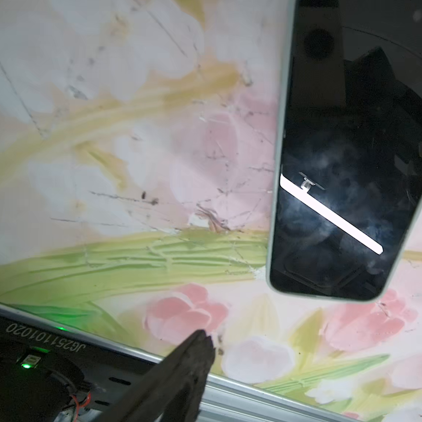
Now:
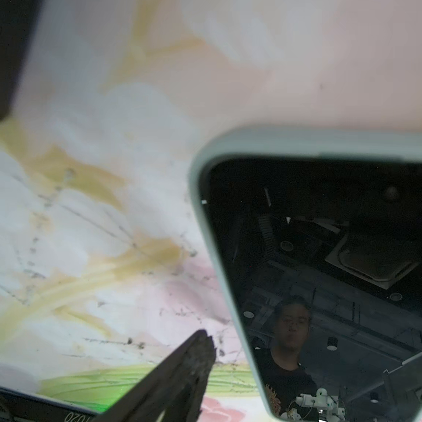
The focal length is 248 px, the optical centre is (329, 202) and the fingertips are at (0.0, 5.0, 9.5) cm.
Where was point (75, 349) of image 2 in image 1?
[72, 208]
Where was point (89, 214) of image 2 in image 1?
[170, 26]
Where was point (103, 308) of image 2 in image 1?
[132, 147]
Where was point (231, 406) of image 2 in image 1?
[218, 298]
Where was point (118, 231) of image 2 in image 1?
[190, 48]
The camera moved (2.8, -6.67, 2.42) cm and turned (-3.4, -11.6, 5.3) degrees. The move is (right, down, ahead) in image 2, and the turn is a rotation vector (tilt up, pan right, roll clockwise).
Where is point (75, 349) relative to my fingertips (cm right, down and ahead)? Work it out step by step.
Same point in image 1: (72, 208)
Lens distortion: small
Corrected for the turn = (72, 208) rotated by (3.4, 11.6, -5.3) degrees = (160, 211)
Parallax in y = 211 - 349 = -138 px
Pixels from centre = 211 - 202 = 9 px
Depth = (focal length * move down - pixels from centre * move ahead) / parallax = (248 * (-6.67) - 9 * 2.42) / (-138) = (-1654.16 - 21.78) / (-138) = -1675.94 / (-138) = 12.1 cm
Right of the camera ~ -12.4 cm
Down from the camera ~ 6.7 cm
From the fingertips = (right, down, depth) - fingertips = (-12.4, 6.7, 12.1) - (0.0, 5.0, 9.5) = (-12.4, 1.7, 2.6) cm
Between the fingers? no
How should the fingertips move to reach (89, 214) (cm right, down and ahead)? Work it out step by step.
Same point in image 1: (170, 26)
Lens distortion: small, but non-square pixels can throw off triangulation
Depth by eye ~ 7.6 cm
Right of the camera = (x - centre x) * depth / focal length = (89 - 329) * 7.6 / 248 = -7.4 cm
Down from the camera = (y - centre y) * depth / focal length = (214 - 202) * 7.6 / 248 = 0.4 cm
From the fingertips = (right, down, depth) - fingertips = (-7.4, 0.4, 7.6) - (0.0, 5.0, 9.5) = (-7.4, -4.6, -1.9) cm
Between the fingers? no
